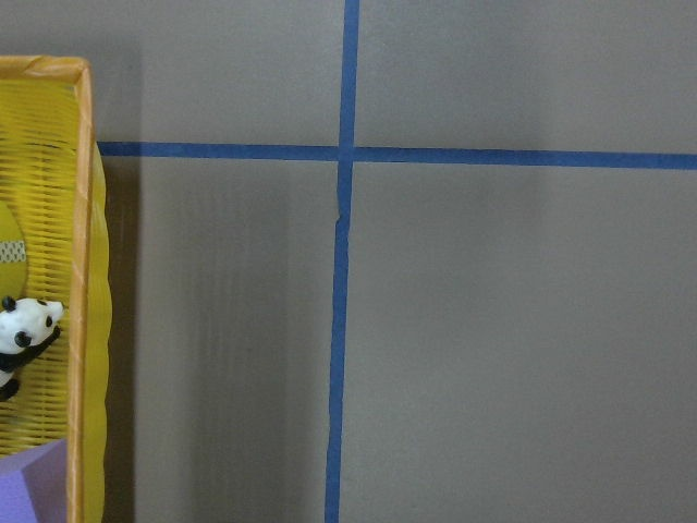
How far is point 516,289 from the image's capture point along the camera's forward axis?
341 millimetres

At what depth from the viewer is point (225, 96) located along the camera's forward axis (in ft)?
1.148

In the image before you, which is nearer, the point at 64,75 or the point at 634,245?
the point at 64,75

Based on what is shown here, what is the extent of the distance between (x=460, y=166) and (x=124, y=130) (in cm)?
23.5

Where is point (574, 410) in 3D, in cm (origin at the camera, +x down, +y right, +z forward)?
(10.2, 15.2, 34.0)

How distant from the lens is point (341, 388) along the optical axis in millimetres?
350

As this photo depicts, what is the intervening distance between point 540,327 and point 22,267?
0.359m

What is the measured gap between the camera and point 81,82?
285mm

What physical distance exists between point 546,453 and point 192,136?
0.327 meters

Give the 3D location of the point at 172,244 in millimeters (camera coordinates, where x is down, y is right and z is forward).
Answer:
(-11, -125, 354)

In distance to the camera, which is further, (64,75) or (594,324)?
(594,324)

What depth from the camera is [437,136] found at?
34.2 cm

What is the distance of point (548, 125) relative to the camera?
33.6cm

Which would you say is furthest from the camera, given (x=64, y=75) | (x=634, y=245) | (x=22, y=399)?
(x=22, y=399)

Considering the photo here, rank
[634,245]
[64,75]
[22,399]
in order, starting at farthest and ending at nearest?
[22,399], [634,245], [64,75]

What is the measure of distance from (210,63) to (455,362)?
0.267 meters

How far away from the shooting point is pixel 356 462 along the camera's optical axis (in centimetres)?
35.1

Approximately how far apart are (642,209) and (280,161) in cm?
24.5

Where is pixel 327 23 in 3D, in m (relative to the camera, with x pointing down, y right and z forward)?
(-0.162, -0.015, 0.345)

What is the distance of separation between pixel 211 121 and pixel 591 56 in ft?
0.854

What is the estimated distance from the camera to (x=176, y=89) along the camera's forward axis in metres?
0.352

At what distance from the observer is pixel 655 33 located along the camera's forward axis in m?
0.330

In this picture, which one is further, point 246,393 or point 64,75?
point 246,393
